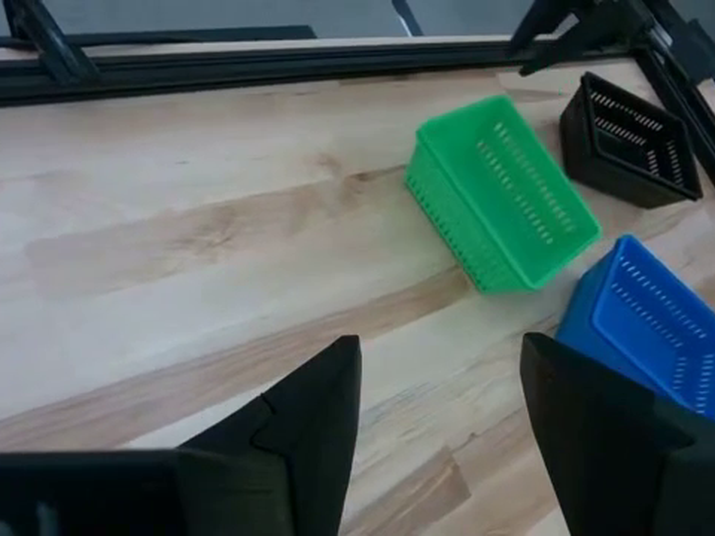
Does the width of the black basket near (624, 133) exceed 10 inches? Return a boolean.
false

Between the blue basket near (641, 325) and the black basket near (624, 133), what's closest to the camera?
The blue basket, by the look of it.

what depth is the green basket near (486, 179) at
(Unit: inches) No need to be exact.
Roughly 18 inches.

